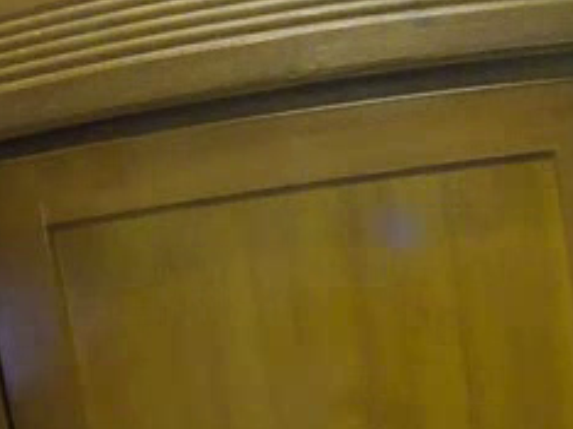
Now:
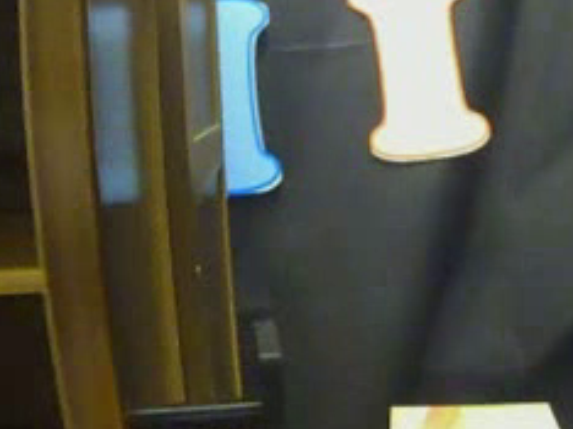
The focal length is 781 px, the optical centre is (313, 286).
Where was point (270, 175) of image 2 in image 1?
hidden
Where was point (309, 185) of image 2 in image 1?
hidden
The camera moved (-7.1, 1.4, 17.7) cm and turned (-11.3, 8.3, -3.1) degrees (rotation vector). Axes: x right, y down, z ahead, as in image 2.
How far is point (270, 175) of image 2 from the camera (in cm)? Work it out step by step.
In image 1: hidden, so can't triangulate
Estimated depth ≈ 30.4 cm
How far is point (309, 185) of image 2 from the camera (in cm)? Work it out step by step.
In image 1: hidden, so can't triangulate
Estimated depth ≈ 30.9 cm
